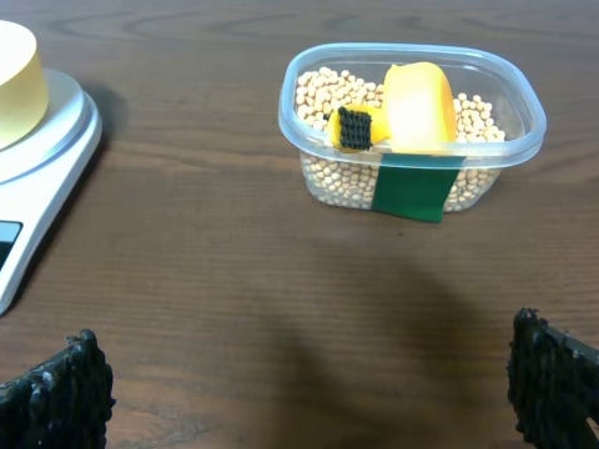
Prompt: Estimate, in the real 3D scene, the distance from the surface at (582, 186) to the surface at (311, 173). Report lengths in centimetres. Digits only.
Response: 20.9

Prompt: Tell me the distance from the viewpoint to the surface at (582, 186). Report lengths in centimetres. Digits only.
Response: 30.4

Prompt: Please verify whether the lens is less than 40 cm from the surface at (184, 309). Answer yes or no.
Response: yes

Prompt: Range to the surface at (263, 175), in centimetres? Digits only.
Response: 31.1

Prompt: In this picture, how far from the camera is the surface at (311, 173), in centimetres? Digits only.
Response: 26.8

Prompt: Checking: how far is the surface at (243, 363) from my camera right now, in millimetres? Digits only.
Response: 218

